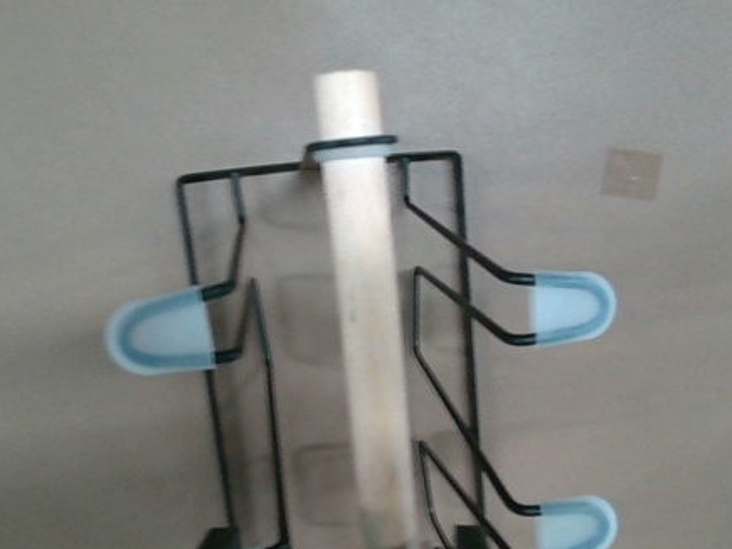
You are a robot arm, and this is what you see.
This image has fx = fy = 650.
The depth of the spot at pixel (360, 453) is 15cm.
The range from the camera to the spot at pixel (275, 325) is 32cm.
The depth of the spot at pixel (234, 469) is 33cm.
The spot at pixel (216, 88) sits 30cm from the camera.
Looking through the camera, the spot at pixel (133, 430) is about 32cm away.
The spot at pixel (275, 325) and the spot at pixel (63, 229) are 11cm apart.
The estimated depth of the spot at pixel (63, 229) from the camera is 30cm.
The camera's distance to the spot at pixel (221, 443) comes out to 32cm.
